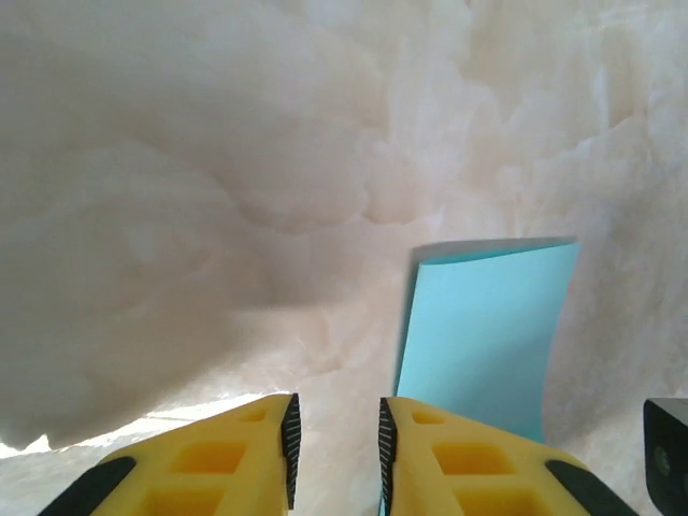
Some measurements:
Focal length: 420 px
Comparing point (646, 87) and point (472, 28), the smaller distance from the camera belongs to point (472, 28).
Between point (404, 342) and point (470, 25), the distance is 9.5 centimetres.
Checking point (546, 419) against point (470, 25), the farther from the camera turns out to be point (546, 419).
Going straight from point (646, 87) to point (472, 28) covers 11.2 centimetres.
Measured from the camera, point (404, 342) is 13.6 centimetres away.
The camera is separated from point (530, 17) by 12.9 centimetres.
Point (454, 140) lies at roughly 12.4 centimetres from the camera.
